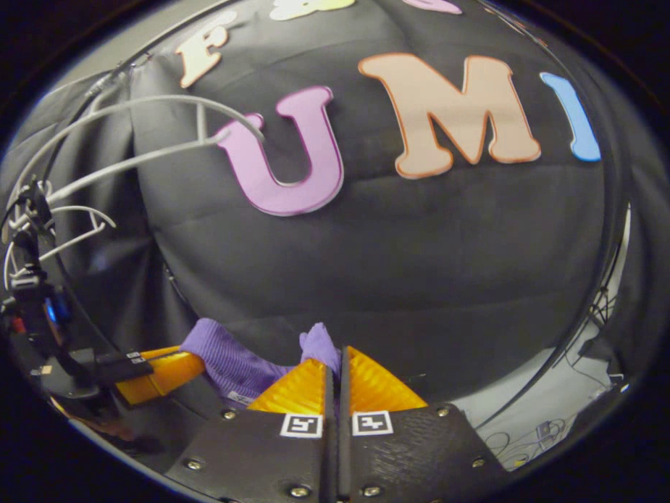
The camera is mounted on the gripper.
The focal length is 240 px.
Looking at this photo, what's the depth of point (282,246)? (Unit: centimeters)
51.0 centimeters
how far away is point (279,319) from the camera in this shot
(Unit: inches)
23.7 inches
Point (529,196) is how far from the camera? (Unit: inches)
13.9 inches
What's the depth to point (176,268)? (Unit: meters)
0.616 meters
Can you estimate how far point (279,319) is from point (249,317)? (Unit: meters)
0.100 meters
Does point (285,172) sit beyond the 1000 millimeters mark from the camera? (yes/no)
No
